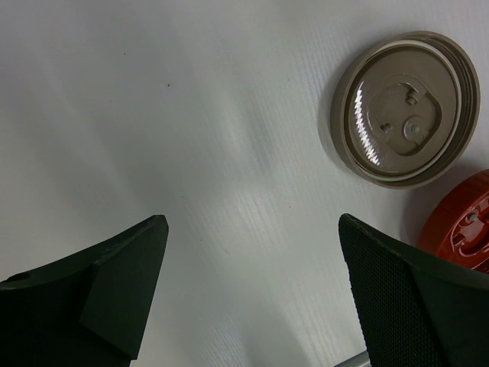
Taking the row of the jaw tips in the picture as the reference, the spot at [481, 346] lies below it.
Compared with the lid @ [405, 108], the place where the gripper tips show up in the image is lower.
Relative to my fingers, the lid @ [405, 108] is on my right.
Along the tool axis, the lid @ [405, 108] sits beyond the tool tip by 4.5 inches.
